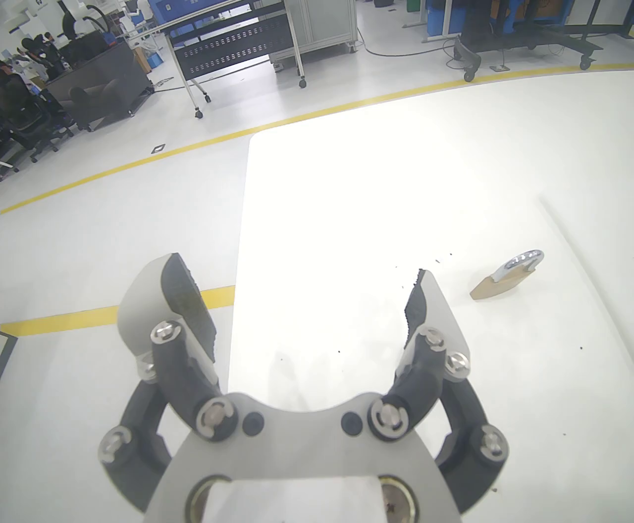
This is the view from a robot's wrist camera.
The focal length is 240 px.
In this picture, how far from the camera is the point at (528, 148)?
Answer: 30.9 cm.
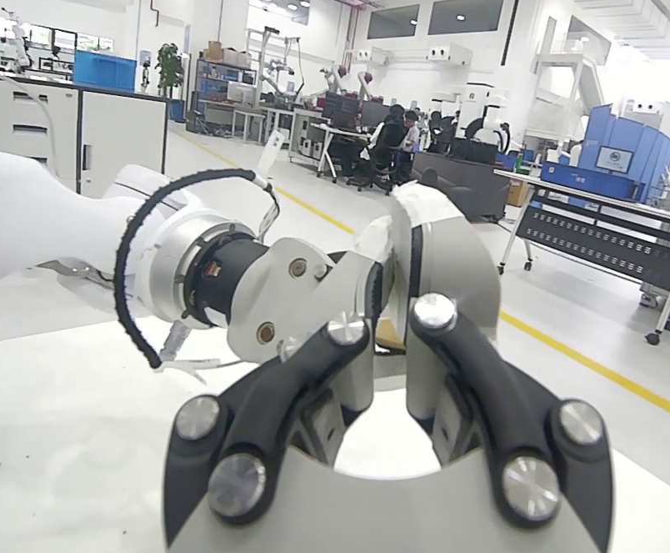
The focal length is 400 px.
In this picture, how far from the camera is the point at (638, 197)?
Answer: 229.2 cm.
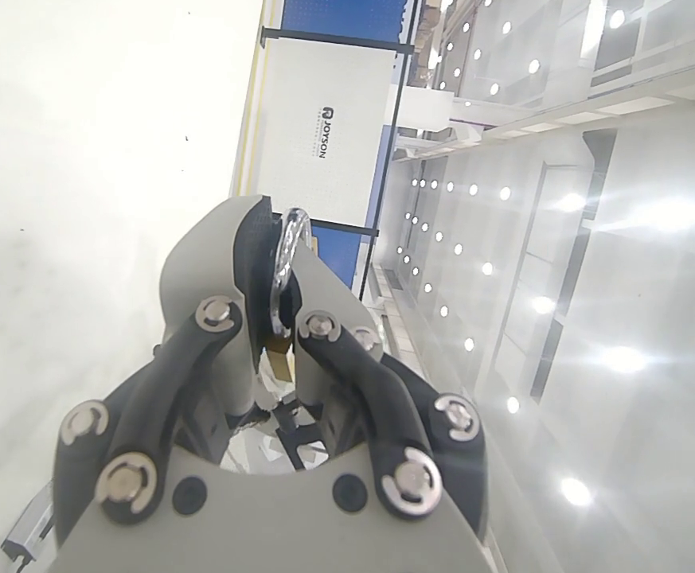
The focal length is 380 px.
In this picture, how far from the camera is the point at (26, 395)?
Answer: 25.0 cm.
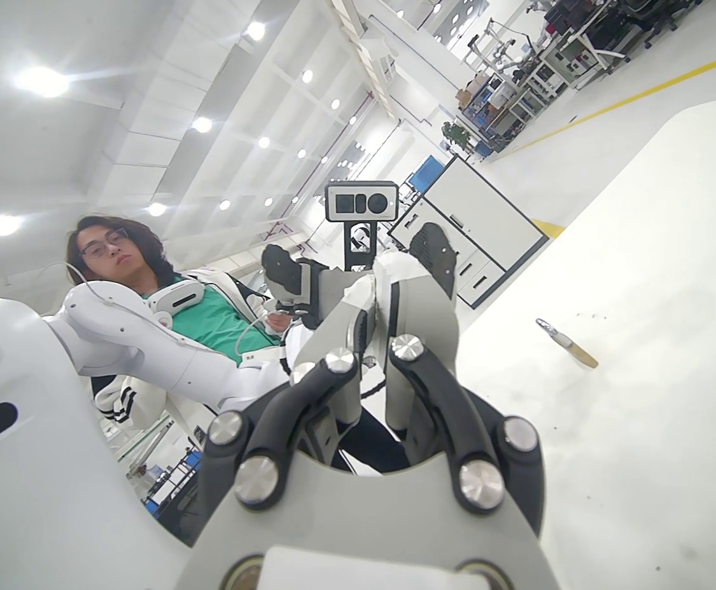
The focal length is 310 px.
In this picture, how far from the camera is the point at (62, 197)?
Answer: 279.6 cm.
